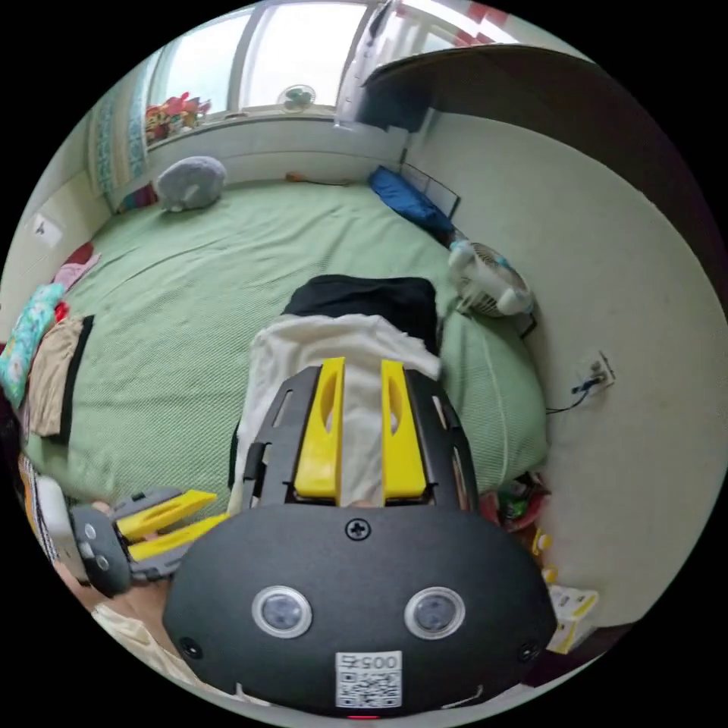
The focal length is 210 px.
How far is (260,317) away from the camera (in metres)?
0.393

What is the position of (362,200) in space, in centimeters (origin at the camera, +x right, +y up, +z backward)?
(-2.1, 83.0, -85.1)

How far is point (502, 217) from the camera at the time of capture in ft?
1.823

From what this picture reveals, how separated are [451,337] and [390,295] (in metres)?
0.214

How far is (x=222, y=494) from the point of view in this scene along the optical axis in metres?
0.241

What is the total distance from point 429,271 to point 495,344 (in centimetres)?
29.8

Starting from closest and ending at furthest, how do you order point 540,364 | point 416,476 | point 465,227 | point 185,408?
point 416,476, point 185,408, point 540,364, point 465,227

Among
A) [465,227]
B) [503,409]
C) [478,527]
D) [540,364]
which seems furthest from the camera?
[465,227]

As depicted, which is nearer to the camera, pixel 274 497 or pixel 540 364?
pixel 274 497

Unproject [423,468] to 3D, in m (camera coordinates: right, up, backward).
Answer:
(0.020, -0.034, -0.066)

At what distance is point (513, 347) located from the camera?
49.9cm

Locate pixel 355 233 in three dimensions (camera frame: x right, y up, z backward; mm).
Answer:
(-38, 464, -640)

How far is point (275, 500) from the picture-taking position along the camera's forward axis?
0.055 m

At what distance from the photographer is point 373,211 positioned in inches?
30.83

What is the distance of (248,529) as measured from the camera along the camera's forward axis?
0.041 m

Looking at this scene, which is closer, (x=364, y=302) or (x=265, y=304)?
(x=364, y=302)

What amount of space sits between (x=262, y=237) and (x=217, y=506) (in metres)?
0.717

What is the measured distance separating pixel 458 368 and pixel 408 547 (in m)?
0.419

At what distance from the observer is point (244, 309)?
0.396 meters

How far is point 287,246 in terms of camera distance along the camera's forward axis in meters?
0.540

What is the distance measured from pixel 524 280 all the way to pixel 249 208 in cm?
108.6

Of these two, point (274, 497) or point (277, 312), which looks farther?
point (277, 312)

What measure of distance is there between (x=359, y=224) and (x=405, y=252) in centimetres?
23.3
